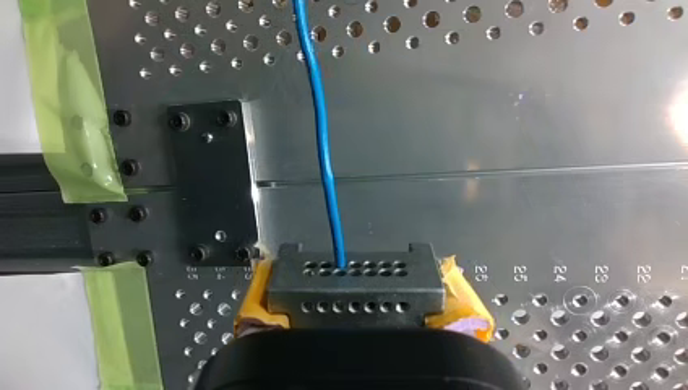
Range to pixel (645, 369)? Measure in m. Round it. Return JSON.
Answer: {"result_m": 0.26}
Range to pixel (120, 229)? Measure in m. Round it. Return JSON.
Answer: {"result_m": 0.32}
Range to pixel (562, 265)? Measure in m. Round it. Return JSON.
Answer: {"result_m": 0.26}
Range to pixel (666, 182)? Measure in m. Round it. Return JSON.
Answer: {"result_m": 0.24}
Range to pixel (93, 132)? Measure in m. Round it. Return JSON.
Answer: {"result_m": 0.31}
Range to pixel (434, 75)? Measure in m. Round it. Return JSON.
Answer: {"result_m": 0.26}
